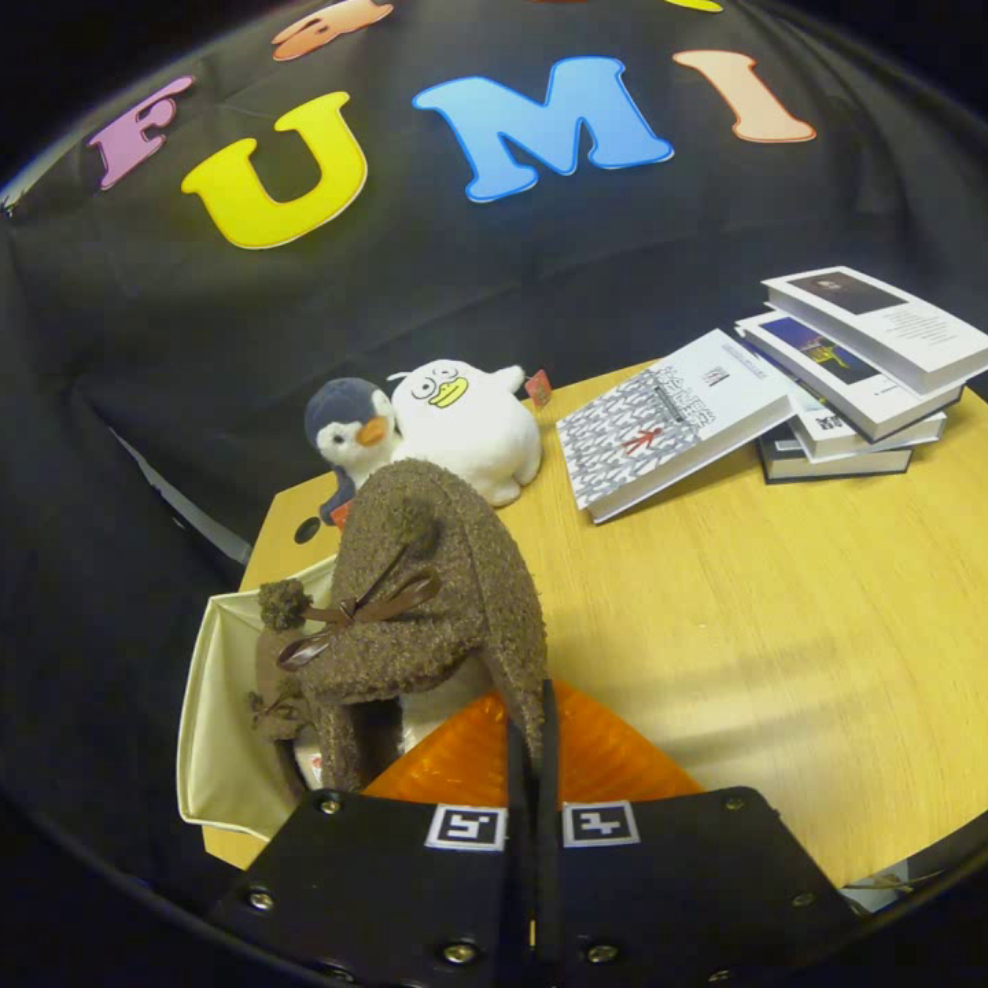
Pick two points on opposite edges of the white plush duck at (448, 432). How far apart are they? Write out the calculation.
Real size ~ 15.7 cm
Endpoints: (400, 432), (538, 432)
Size in the image = 538 - 400 = 138 px
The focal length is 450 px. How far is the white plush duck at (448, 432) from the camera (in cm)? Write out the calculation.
Depth = focal length * real size / size in the image = 450 * 15.7 / 138 = 51.2 cm
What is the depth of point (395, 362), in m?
0.704
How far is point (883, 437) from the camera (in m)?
0.318
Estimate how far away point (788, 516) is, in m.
0.382
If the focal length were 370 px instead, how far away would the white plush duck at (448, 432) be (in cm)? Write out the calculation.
Depth = focal length * real size / size in the image = 370 * 15.7 / 138 = 42.1 cm
